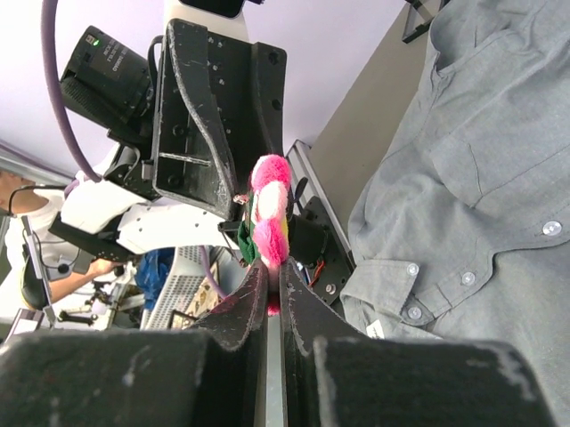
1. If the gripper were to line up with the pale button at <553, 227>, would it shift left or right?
right
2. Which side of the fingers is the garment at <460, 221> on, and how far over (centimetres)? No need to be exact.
17 right
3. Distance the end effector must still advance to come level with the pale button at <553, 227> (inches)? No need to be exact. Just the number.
3
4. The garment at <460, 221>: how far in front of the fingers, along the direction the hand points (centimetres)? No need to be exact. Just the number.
12
